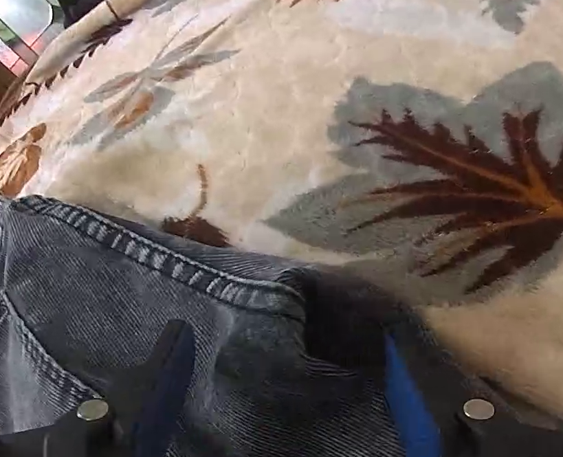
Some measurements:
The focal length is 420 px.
the cream blanket at (x=515, y=88) camera distance ... 15.7 cm
measured depth of point (x=236, y=300) ... 12.9 cm
point (x=322, y=119)/point (x=64, y=387) closer to camera ... point (x=64, y=387)
d_depth(point (x=308, y=93), point (x=507, y=242)) ... 8.0 cm
